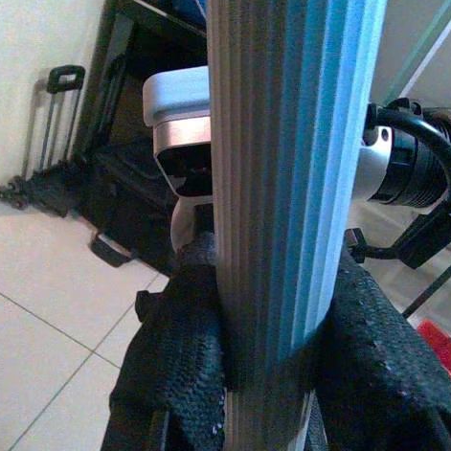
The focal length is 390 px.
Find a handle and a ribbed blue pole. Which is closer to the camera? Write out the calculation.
Handle: at (57, 84), depth ≈ 104.4 cm
Ribbed blue pole: at (287, 230), depth ≈ 5.7 cm
Comparison: 5.7 < 104.4
Closer: ribbed blue pole
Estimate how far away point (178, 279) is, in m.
0.07
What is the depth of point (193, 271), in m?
0.08
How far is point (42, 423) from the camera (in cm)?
75.4
